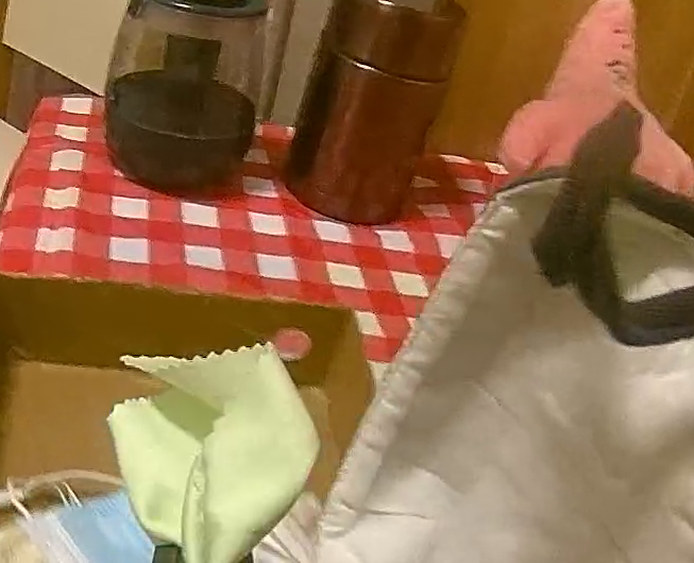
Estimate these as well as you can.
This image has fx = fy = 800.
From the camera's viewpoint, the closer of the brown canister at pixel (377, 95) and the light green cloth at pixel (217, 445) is the light green cloth.
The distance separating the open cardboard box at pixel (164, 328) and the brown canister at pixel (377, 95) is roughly 28.0 centimeters.
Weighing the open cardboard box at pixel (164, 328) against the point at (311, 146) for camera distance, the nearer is the open cardboard box at pixel (164, 328).
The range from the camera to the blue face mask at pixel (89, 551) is 29.4 centimeters.
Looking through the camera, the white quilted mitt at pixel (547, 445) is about 19.7 centimeters away.
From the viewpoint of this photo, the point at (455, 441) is 21.7 centimeters away.
